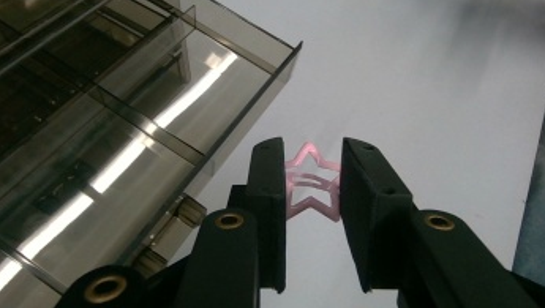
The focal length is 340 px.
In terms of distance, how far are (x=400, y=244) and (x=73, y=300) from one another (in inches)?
2.48

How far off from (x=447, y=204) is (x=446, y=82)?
12.4 centimetres

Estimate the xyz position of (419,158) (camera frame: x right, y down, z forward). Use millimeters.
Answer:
(117, 4, 270)

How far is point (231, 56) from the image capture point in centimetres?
29.5

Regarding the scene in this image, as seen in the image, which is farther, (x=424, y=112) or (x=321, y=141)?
(x=424, y=112)

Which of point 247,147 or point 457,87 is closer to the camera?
point 247,147

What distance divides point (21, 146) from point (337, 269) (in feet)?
0.618

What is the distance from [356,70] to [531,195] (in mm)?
225

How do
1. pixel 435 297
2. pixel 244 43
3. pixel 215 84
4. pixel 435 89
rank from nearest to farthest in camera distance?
pixel 435 297 → pixel 244 43 → pixel 215 84 → pixel 435 89

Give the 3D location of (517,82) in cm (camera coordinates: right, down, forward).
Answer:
(24.0, -7.0, 32.5)

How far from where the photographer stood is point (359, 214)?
0.082 metres

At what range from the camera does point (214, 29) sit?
7.81 inches

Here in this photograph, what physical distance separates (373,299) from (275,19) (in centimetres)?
25.2

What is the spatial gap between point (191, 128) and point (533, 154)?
0.286 metres

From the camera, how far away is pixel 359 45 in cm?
32.2

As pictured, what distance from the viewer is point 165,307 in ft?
0.206

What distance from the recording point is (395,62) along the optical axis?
0.317 m

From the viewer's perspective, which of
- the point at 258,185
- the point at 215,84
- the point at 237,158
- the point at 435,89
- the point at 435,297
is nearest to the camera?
the point at 435,297

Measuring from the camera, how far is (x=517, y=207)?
0.849ft

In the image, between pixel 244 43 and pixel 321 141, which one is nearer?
pixel 244 43

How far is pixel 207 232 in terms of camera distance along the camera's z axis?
67mm

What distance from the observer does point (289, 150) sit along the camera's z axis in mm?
259

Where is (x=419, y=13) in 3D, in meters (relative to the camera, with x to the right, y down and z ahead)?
(0.157, -0.150, 0.356)
